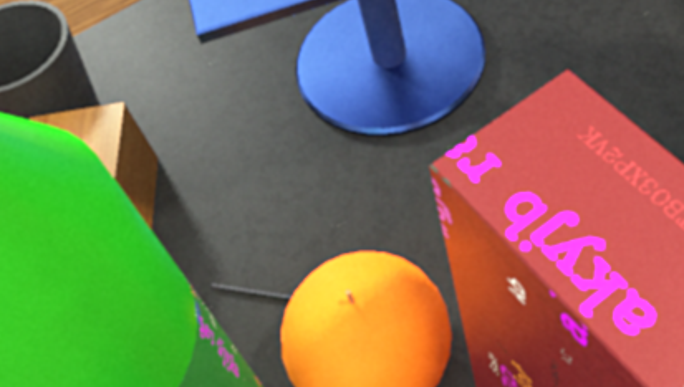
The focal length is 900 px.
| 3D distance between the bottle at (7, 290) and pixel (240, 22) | 0.164 m. |
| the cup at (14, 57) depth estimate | 0.599 m. |
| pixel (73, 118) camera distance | 0.545 m. |
